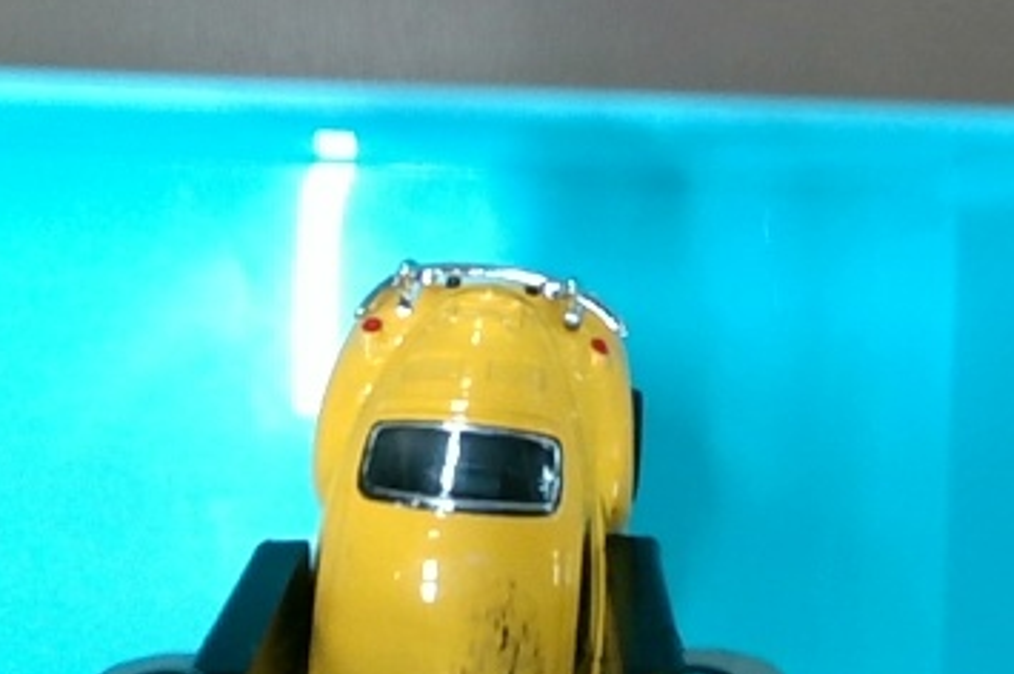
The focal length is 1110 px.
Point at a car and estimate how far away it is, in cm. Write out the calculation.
Pixel: (461, 601)
Endpoints: (315, 554), (609, 574)
Size in the image = sqrt((609 - 315)^2 + (574 - 554)^2) = 295 px
Actual size ≈ 3.8 cm
Depth = focal length * actual size / size in the image = 1110 * 3.8 / 295 = 14.3 cm
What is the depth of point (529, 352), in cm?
15.1
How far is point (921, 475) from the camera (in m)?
0.276
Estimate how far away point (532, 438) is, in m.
0.141
